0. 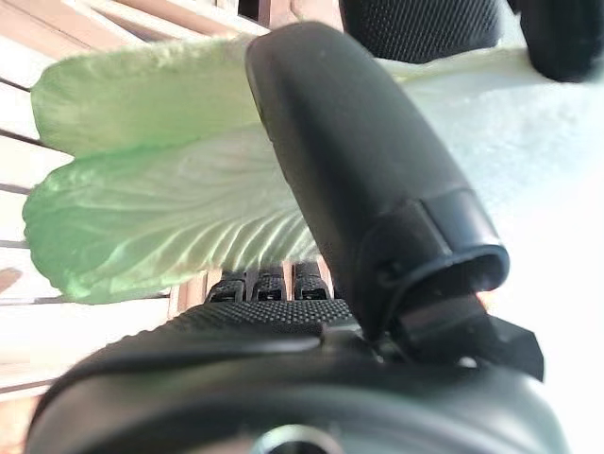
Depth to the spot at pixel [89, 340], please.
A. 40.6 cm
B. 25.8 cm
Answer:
A
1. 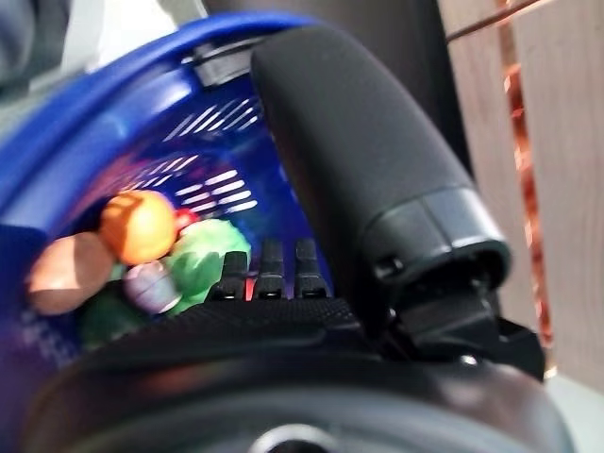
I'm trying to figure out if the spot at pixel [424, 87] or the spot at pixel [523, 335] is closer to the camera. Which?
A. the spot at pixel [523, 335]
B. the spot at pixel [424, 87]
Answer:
A
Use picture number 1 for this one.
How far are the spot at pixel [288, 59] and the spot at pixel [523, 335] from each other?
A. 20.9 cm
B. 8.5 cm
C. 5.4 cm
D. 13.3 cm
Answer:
B
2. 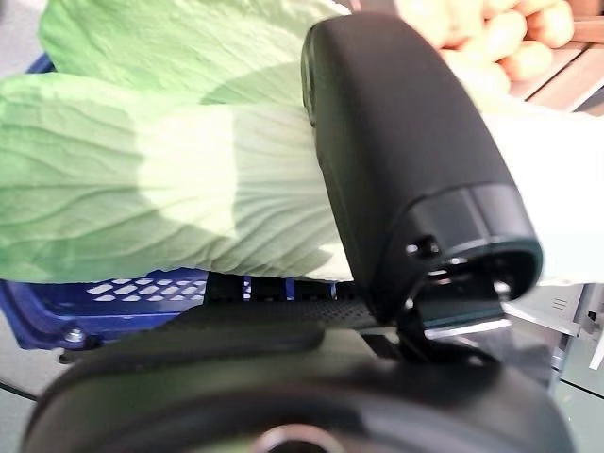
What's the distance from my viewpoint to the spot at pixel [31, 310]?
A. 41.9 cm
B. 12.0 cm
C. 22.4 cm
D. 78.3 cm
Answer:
C
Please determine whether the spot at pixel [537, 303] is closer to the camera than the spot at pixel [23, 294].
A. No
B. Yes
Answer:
A
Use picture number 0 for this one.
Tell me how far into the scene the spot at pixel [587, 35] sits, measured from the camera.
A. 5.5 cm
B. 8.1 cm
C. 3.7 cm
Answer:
B
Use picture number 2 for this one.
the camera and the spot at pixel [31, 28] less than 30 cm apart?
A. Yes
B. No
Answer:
B
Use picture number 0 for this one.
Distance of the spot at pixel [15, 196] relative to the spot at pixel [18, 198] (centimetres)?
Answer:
0.4 cm
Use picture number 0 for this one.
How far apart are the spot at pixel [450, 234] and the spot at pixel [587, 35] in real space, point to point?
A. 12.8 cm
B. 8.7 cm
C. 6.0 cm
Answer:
B
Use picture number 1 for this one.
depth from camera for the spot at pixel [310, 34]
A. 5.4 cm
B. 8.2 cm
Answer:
B
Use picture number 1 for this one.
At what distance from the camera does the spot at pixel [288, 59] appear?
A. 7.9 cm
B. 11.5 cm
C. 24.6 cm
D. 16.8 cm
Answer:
A
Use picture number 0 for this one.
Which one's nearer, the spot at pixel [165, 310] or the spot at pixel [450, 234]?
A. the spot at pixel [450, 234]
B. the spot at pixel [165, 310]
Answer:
A
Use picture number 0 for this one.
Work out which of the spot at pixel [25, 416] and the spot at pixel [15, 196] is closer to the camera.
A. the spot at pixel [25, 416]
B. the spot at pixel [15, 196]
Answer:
A
